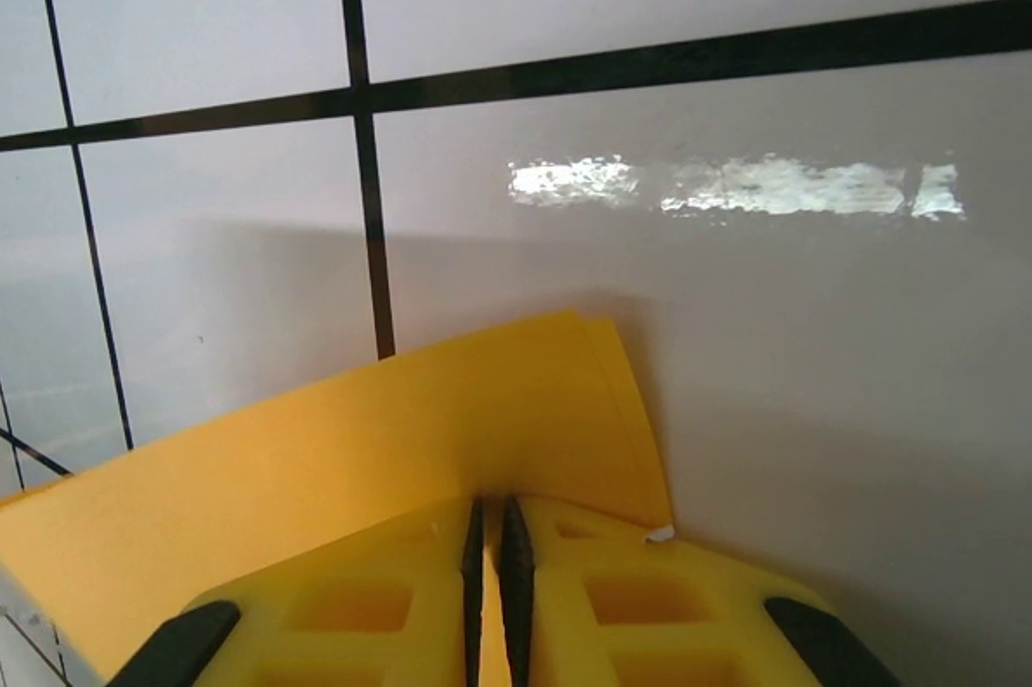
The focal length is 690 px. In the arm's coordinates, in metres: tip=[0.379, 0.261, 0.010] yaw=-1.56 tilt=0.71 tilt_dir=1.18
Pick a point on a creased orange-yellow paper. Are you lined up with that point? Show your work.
Creased orange-yellow paper: pixel (517, 408)
Where the gripper would land, going straight down: (500, 530)
Error right in the picture ≈ 0.005 m
Error up in the picture ≈ 0.019 m
Picture right, in the arm's axes = (cos(yaw), sin(yaw)) = (cos(-1.56), sin(-1.56)) = (0.011, -1.000)
Picture up, in the arm's axes = (-sin(yaw), cos(yaw)) = (1.000, 0.011)
Move = error right × picture right + error up × picture up = 0.005 × (0.011, -1.000) + 0.019 × (1.000, 0.011) = (0.019, -0.005) m
Target = tip + move = (0.379, 0.261) + (0.019, -0.005) = (0.398, 0.256) m
Length of the move = √(0.019² + (-0.005)²) = 0.01965 m
Lined up (within 0.02 m)? 0.01965 < 0.02, so yes
